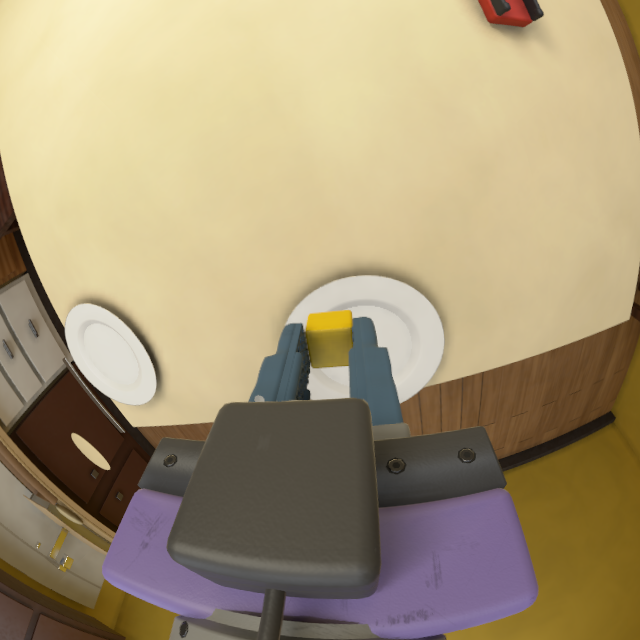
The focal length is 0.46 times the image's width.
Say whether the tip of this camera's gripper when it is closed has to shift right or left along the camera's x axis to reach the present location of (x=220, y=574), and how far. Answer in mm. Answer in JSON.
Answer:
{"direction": "left", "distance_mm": 20}

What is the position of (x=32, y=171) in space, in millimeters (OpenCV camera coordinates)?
(-566, -292, 316)

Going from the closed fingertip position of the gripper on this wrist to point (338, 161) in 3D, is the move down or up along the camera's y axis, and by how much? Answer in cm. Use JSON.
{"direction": "up", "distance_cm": 21.2}

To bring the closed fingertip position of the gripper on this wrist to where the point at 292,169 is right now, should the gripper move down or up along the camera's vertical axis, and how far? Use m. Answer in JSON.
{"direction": "up", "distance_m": 0.205}

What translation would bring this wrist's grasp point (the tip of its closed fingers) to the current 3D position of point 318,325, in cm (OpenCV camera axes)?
(-0.6, -0.9, -0.1)

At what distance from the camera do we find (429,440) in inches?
2.59

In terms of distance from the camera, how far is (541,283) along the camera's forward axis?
38.6 centimetres

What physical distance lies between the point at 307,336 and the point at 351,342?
0.02 meters

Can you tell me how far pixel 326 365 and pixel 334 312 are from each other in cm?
3.1

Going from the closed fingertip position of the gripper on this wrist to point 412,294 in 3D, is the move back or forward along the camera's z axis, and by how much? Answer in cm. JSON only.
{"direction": "forward", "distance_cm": 23.7}

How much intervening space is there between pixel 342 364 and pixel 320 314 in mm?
31

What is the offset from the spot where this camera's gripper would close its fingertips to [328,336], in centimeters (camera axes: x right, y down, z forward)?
(-0.1, -0.3, -0.4)

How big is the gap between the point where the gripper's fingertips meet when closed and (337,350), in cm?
0.6

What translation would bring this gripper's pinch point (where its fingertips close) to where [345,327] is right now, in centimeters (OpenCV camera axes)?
(0.8, -0.8, -0.6)

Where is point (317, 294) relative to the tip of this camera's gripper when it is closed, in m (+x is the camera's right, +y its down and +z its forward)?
(-0.009, -0.047, 0.245)

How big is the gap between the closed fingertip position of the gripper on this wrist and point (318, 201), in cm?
26.0

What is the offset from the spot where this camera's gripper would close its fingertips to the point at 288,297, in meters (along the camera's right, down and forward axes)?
(-0.052, -0.045, 0.269)

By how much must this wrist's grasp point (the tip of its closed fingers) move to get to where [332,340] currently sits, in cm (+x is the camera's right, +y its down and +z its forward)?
(0.1, -0.1, -0.3)

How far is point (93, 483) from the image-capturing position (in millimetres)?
1268

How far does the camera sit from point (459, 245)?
0.37 meters
